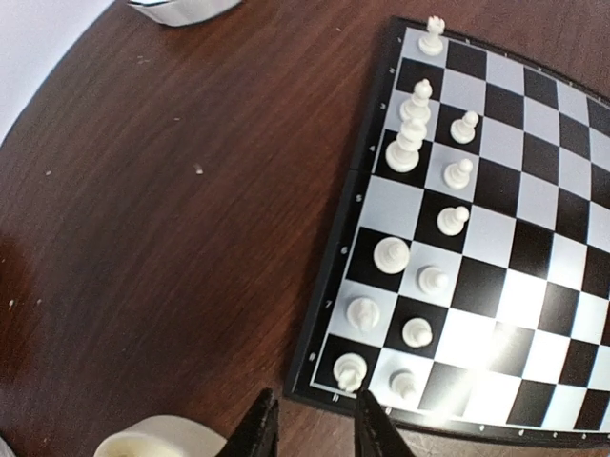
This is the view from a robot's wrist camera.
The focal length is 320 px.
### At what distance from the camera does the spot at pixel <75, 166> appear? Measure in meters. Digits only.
0.232

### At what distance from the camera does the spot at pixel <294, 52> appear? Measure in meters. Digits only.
0.224

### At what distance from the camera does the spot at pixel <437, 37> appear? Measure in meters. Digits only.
0.188

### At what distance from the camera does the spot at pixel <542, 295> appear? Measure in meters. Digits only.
0.163

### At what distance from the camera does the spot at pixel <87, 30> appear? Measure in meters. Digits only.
0.268

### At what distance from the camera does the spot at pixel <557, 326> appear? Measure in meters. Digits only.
0.159

